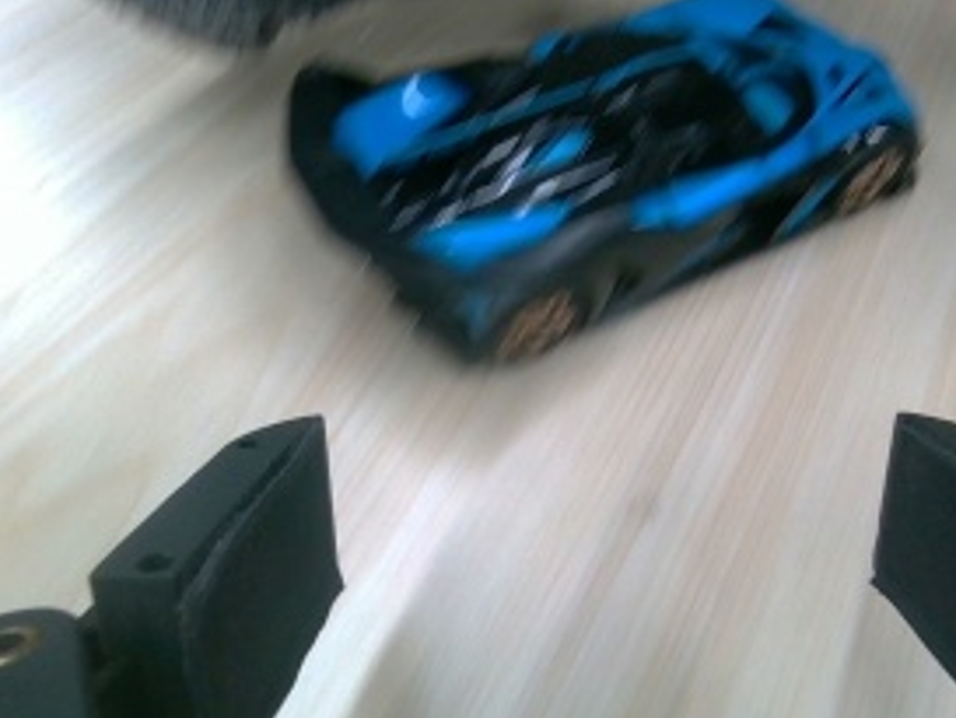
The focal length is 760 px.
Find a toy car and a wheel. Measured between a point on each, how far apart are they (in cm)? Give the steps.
Toy car: pixel (551, 180), depth ≈ 15.0 cm
Wheel: pixel (551, 316), depth ≈ 15.1 cm
Offset in the image plane ≈ 2.7 cm
Depth offset = 15.1 − 15.0 = 0.1 cm
Straight-line distance = √(offset in the image plane² + depth offset²) = √(2.7² + 0.1²) = 2.7 cm
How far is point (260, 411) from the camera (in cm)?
15.3
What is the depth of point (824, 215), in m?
0.18
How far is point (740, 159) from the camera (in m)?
0.16
